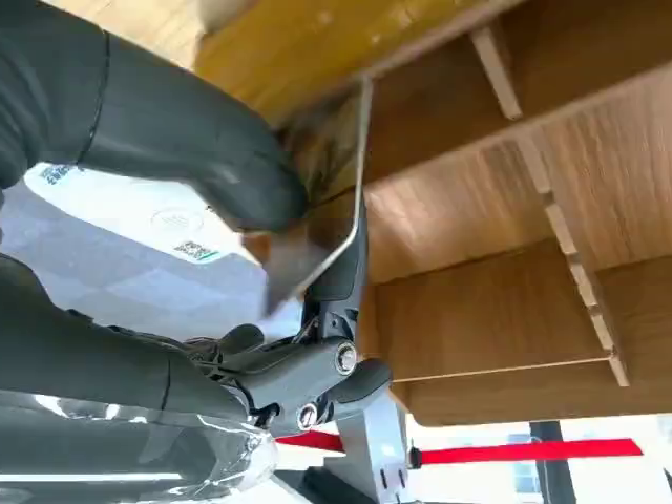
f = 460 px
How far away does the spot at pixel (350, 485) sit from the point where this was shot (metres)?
1.196 metres
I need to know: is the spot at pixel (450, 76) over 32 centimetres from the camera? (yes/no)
No
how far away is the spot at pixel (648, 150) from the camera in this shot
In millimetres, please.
163 millimetres
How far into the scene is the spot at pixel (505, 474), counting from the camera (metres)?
3.358 metres
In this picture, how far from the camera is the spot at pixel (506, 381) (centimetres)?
21.1 centimetres
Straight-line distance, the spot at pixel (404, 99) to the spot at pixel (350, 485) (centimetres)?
124.8 centimetres
